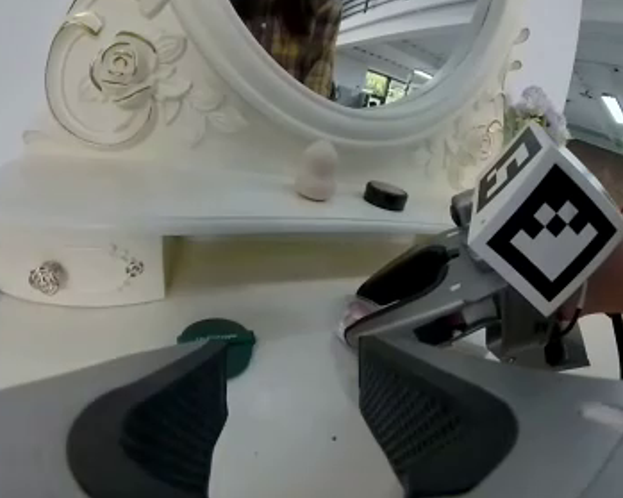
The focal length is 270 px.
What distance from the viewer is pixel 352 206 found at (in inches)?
10.79

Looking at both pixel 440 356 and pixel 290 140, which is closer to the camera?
pixel 440 356

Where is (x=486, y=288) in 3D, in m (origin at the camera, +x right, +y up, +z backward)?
(0.105, -0.026, -0.149)

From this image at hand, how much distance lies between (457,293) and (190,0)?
12.73 inches

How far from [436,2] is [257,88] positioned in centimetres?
420.2

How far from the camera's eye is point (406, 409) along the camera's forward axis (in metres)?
0.07

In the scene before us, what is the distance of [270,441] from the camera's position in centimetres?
15.0

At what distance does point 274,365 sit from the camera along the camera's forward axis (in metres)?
0.20

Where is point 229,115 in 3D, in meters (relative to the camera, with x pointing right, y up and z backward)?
(-0.087, 0.141, -0.253)

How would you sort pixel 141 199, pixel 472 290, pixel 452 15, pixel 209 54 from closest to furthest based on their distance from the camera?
pixel 472 290, pixel 141 199, pixel 209 54, pixel 452 15

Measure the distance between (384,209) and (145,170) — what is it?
0.25 m

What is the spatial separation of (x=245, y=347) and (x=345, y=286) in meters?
0.15

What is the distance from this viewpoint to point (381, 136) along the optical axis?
12.45 inches

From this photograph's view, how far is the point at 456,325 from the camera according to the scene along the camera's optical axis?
6.60 inches

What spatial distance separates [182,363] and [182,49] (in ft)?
0.89

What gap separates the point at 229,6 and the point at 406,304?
301 mm

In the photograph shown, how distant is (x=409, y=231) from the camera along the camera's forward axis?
0.904ft

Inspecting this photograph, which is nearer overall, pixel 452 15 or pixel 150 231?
pixel 150 231

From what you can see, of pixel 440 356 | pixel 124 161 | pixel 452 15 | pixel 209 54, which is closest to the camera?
pixel 440 356

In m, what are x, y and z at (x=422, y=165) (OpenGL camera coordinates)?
(0.171, 0.124, -0.383)

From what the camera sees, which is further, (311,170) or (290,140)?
(290,140)

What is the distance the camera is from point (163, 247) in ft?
0.64

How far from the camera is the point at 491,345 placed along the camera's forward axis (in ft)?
0.59
